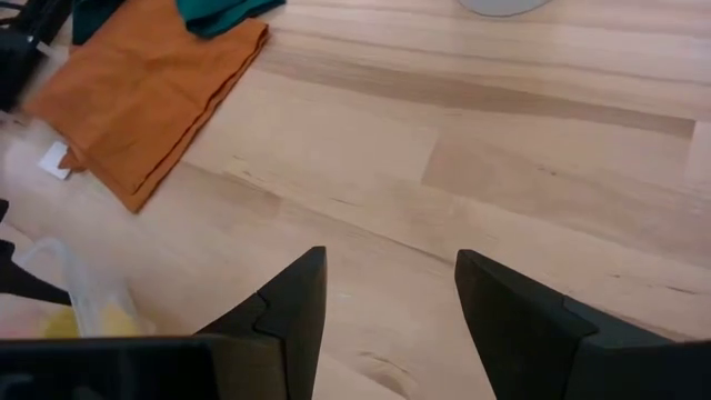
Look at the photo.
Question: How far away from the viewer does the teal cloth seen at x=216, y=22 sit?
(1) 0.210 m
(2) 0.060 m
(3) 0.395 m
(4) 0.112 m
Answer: 3

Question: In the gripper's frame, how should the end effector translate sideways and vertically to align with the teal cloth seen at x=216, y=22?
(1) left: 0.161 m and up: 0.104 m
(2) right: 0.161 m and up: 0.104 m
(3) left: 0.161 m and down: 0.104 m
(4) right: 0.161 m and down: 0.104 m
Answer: 1

